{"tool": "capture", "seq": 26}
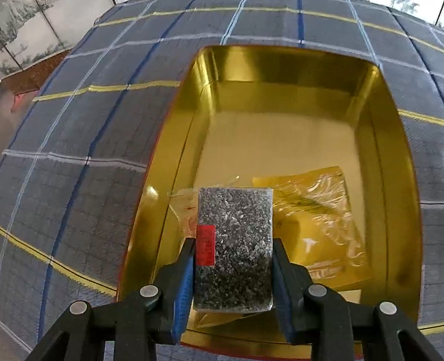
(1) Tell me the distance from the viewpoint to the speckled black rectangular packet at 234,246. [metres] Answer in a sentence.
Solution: The camera is separated from the speckled black rectangular packet at 234,246 by 0.102 meters.
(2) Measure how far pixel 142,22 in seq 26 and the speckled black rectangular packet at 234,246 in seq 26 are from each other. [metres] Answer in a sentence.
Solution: Pixel 142,22 in seq 26 and the speckled black rectangular packet at 234,246 in seq 26 are 0.444 meters apart.
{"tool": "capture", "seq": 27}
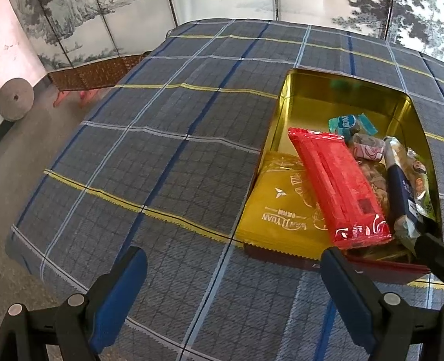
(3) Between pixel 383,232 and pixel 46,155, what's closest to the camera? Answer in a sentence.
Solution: Weighing pixel 383,232 against pixel 46,155 for camera distance, the nearer is pixel 383,232.
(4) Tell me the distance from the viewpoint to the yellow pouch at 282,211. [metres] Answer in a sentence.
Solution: The photo places the yellow pouch at 282,211 at a depth of 0.169 meters.
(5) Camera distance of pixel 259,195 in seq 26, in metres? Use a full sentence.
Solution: The camera's distance to pixel 259,195 in seq 26 comes out to 0.111 meters.
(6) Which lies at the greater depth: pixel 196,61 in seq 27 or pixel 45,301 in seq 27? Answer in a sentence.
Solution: Of the pair pixel 196,61 in seq 27 and pixel 45,301 in seq 27, the one farther out is pixel 45,301 in seq 27.
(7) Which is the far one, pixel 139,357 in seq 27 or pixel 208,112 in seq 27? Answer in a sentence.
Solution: Comparing pixel 208,112 in seq 27 and pixel 139,357 in seq 27, the more distant object is pixel 208,112 in seq 27.
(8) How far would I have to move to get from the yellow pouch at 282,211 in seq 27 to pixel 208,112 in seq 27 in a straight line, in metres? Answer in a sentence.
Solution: Measured in 3D, the distance from the yellow pouch at 282,211 in seq 27 to pixel 208,112 in seq 27 is 0.207 meters.
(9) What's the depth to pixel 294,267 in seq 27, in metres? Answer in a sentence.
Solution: The photo places pixel 294,267 in seq 27 at a depth of 0.194 meters.
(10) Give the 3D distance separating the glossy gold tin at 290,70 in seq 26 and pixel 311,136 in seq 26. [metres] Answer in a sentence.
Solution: Pixel 311,136 in seq 26 lies at a distance from the glossy gold tin at 290,70 in seq 26 of about 0.071 meters.
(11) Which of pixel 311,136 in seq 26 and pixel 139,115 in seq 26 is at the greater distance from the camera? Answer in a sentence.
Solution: Of pixel 311,136 in seq 26 and pixel 139,115 in seq 26, the more remote from the camera is pixel 139,115 in seq 26.
